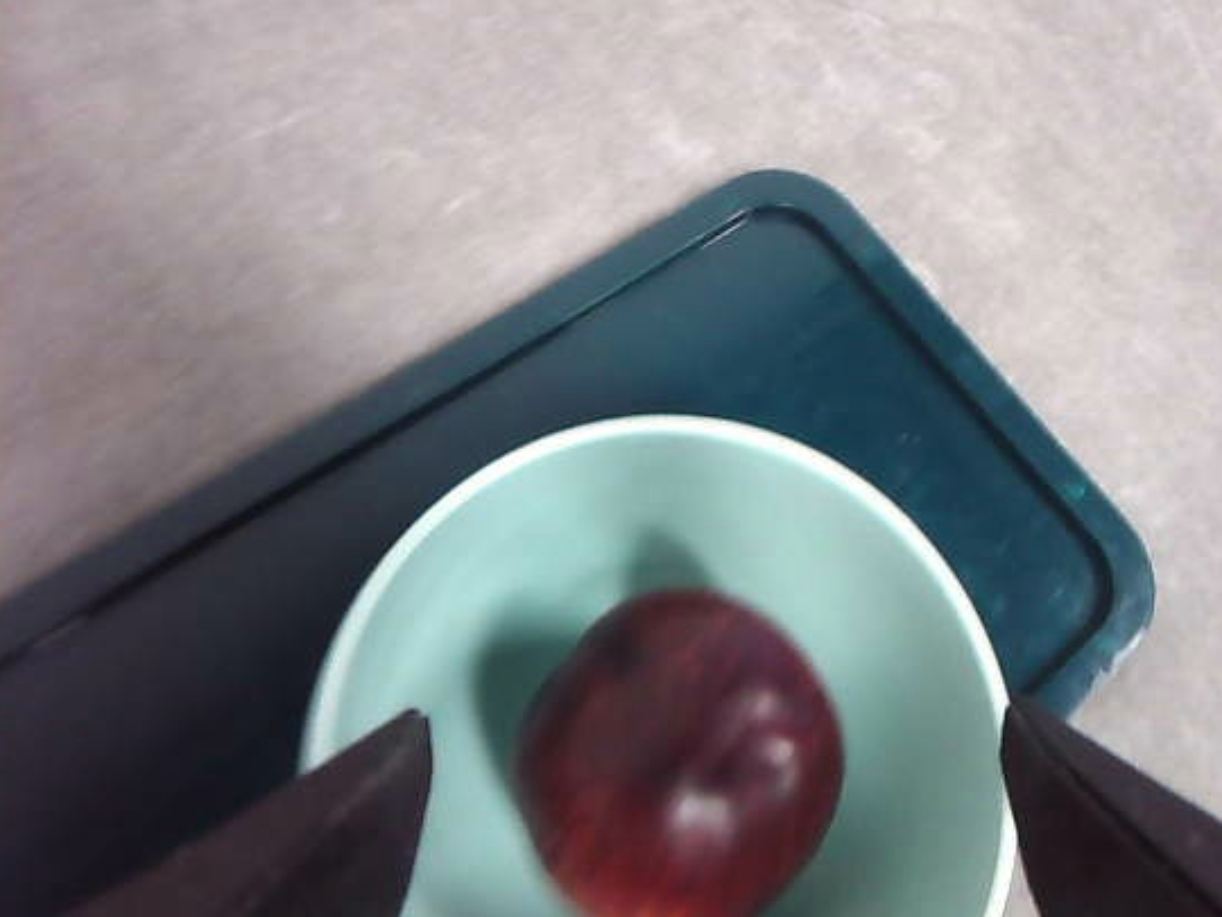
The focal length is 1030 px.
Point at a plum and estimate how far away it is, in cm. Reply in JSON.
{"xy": [680, 766], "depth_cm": 17.4}
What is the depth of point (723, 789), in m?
0.175
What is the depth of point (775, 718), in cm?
18.0
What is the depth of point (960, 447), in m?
0.276
